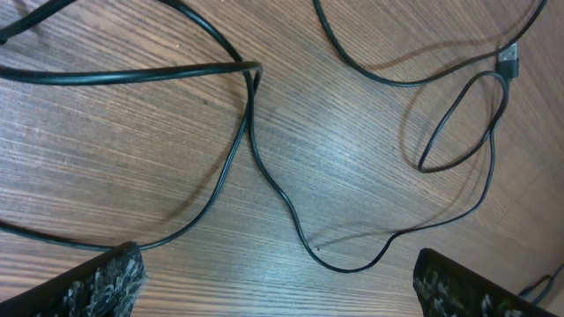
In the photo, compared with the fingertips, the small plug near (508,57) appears higher.
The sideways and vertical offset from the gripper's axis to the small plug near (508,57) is 19 centimetres to the right and 4 centimetres up.
